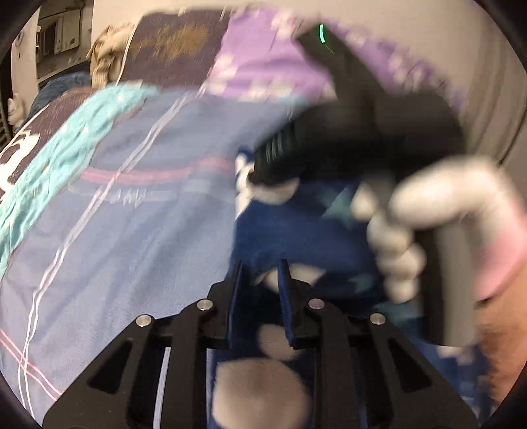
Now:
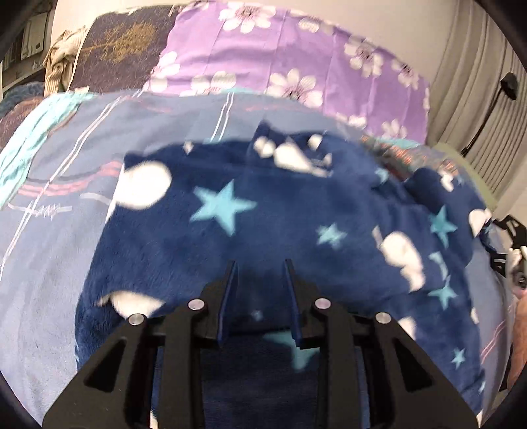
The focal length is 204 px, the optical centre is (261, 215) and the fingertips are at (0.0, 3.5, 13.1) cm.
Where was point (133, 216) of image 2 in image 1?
[270, 209]
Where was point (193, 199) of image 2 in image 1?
[320, 199]
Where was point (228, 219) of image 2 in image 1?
[347, 219]
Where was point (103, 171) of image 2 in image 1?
[202, 166]
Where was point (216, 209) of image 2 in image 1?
[338, 210]
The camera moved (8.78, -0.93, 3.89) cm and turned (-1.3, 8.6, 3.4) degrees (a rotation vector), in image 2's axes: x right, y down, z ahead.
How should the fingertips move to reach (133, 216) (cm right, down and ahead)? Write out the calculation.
In image 1: (270, 209)
Lens distortion: too large to triangulate
Depth ≈ 14.5 cm
Right of the camera ≈ -10.7 cm
Down from the camera ≈ 0.1 cm
From the fingertips = (right, down, depth) - fingertips = (-10.7, 0.1, 14.5) - (0.0, 3.5, 13.1) = (-10.7, -3.4, 1.4) cm
Between the fingers? no
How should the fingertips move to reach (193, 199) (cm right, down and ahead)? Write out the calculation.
In image 1: (320, 199)
Lens distortion: small
Corrected for the turn = (320, 199) rotated by (1.3, -8.6, -3.4) degrees = (287, 192)
Disparity in x = 287 - 193 = 94 px
Pixels from centre = 287 - 261 = 26 px
Depth = (focal length * move right - pixels from centre * move ahead) / disparity = (204 * 8.78 - 26 * 3.89) / 94 = (1791.12 - 101.14) / 94 = 1689.98 / 94 = 18.0 cm
Right of the camera ≈ -6.3 cm
Down from the camera ≈ -1.5 cm
From the fingertips = (right, down, depth) - fingertips = (-6.3, -1.5, 18.0) - (0.0, 3.5, 13.1) = (-6.3, -5.0, 4.9) cm
Between the fingers? no
